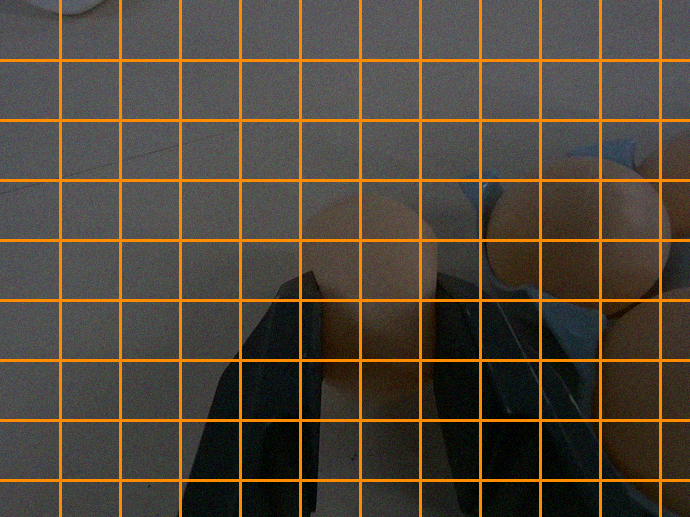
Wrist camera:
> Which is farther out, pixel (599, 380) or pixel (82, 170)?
Between pixel (599, 380) and pixel (82, 170), the object deeper in the scene is pixel (82, 170).
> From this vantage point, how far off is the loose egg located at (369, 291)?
From the look of it, the loose egg located at (369, 291) is 8.6 centimetres from the camera.
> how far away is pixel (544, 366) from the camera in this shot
The estimated depth of pixel (544, 366) from the camera is 7.1 centimetres.
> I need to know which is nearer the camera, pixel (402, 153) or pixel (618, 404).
In the comparison between pixel (402, 153) and pixel (618, 404), the closer to the camera is pixel (618, 404).
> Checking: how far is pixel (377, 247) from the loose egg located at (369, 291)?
The distance from pixel (377, 247) to the loose egg located at (369, 291) is 1.1 centimetres.
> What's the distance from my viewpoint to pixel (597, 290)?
The photo places pixel (597, 290) at a depth of 9.1 centimetres.
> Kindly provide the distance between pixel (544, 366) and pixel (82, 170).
The straight-line distance between pixel (544, 366) and pixel (82, 170) is 16.6 centimetres.
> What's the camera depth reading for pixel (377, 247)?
From the look of it, pixel (377, 247) is 9.1 centimetres from the camera.
